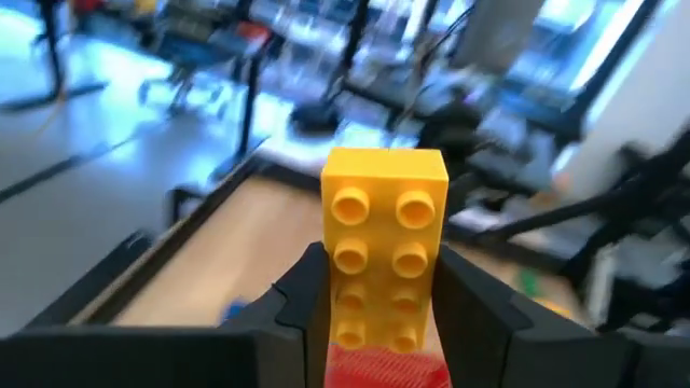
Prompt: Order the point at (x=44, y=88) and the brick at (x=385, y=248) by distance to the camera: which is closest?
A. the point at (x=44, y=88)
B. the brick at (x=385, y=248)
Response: B

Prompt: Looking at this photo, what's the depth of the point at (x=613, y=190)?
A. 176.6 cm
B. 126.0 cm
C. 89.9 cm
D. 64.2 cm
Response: D

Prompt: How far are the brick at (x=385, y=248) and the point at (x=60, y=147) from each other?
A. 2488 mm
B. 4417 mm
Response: A

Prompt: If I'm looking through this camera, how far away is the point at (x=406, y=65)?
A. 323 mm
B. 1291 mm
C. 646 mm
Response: B

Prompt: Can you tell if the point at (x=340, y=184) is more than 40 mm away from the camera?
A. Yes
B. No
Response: A

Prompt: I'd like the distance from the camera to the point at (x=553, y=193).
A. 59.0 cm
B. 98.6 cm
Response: B

